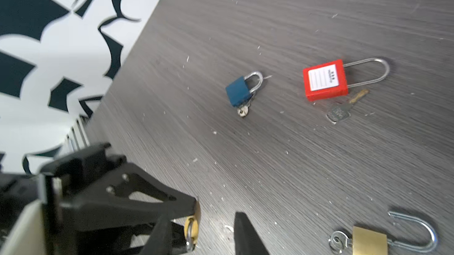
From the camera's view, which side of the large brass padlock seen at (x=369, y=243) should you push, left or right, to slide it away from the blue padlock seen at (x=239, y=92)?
left
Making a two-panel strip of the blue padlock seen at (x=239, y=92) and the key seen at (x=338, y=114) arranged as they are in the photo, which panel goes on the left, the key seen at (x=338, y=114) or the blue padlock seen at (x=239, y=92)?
the blue padlock
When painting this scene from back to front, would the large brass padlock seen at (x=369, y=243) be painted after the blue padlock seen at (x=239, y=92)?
yes
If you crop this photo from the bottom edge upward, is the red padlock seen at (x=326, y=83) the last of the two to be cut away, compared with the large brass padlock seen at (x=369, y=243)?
yes
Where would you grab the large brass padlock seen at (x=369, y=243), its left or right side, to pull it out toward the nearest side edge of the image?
right
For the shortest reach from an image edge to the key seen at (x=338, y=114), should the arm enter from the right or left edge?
right
